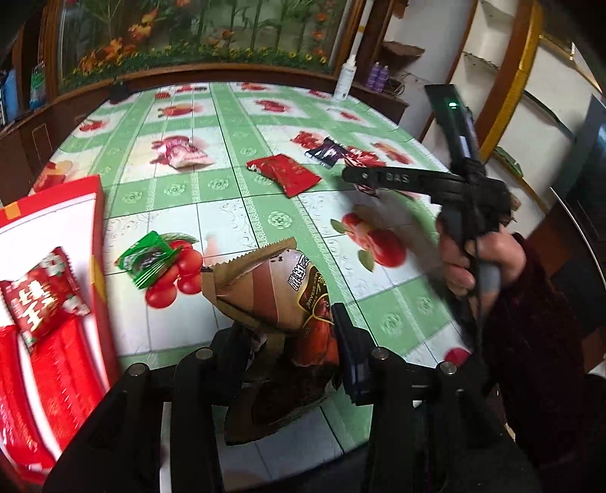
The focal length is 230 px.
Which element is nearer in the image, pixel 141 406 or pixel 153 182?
pixel 141 406

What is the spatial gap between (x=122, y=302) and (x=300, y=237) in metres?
0.16

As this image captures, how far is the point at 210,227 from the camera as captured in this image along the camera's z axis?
198mm

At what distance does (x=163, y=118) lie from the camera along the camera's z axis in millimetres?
336

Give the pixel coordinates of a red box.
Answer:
(49, 303)

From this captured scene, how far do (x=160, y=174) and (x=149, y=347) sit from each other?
196 mm

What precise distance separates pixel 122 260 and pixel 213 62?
1341mm

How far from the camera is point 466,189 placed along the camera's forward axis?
0.435ft

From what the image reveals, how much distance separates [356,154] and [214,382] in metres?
0.36

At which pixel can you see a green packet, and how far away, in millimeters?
[147,262], 146 millimeters

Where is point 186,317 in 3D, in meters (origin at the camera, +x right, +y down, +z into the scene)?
(-0.072, 0.046, 0.143)

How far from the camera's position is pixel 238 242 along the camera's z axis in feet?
0.64

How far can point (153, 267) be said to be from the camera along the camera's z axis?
0.481 ft

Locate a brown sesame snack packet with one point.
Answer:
(280,296)

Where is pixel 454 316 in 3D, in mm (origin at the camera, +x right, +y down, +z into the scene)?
(167, 69, 189)

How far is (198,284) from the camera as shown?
16.1cm

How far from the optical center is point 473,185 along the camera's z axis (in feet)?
0.42

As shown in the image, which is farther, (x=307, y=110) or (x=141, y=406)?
(x=307, y=110)

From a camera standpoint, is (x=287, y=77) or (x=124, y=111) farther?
(x=287, y=77)

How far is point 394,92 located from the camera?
136.1cm
